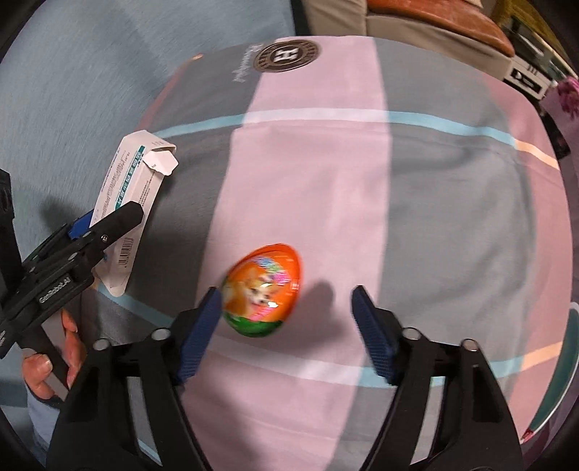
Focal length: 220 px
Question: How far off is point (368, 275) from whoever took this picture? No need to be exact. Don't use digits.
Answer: fourteen centimetres

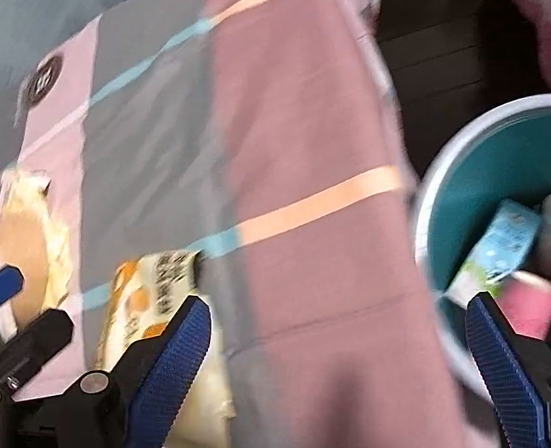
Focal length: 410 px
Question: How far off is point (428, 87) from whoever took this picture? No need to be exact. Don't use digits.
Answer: eighty centimetres

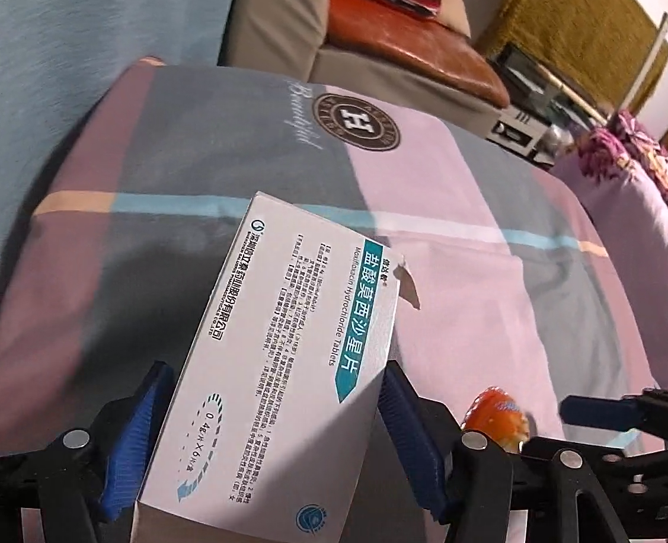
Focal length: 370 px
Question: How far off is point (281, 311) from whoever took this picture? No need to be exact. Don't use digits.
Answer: eleven centimetres

